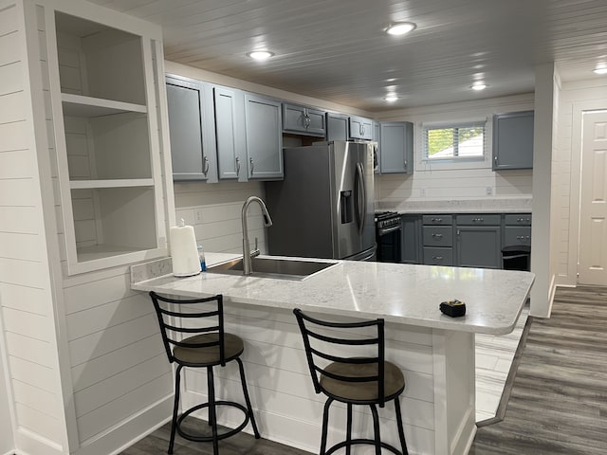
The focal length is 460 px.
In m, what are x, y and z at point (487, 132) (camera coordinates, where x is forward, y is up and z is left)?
(6.05, 1.25, -2.43)

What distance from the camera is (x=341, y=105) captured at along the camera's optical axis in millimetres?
5723

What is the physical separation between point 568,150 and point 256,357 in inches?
182

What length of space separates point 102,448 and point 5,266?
1069mm

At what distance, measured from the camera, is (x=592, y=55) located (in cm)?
380

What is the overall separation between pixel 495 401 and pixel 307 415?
4.22 ft

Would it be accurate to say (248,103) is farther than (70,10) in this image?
Yes

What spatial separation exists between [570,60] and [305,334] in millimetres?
3607

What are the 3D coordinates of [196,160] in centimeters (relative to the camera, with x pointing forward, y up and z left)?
(330, 48, 77)

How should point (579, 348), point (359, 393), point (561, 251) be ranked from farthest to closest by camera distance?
point (561, 251) → point (579, 348) → point (359, 393)

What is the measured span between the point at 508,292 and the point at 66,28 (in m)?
2.59

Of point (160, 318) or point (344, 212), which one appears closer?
point (160, 318)

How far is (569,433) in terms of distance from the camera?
2.51 metres

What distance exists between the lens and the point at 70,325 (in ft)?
7.34

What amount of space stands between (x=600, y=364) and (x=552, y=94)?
7.53 feet

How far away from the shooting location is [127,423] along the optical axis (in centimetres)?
254

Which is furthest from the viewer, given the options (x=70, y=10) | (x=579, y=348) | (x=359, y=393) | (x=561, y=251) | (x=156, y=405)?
(x=561, y=251)

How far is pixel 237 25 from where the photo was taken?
2654 millimetres

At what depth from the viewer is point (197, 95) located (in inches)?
130

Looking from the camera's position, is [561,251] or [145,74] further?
[561,251]

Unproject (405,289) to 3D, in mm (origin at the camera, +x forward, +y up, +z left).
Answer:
(2141, -289, -475)

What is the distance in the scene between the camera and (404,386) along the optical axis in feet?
6.34

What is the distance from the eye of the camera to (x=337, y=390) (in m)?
1.90
